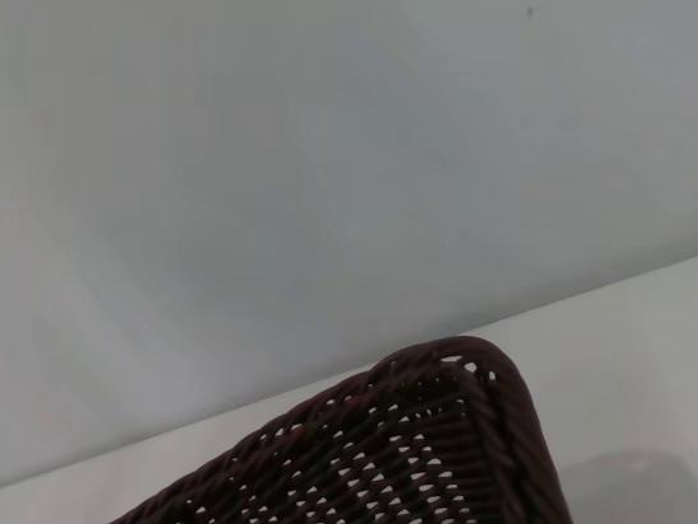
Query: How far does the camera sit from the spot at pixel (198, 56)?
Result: Approx. 0.401 metres
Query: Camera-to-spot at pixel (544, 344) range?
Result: Approx. 0.454 metres
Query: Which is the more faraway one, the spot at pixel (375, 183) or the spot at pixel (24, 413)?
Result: The spot at pixel (24, 413)
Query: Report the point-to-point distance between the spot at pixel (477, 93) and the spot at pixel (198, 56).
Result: Approx. 0.145 metres
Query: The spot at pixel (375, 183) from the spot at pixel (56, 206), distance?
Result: Approx. 0.205 metres
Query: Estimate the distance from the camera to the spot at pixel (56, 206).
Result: Approx. 0.492 metres
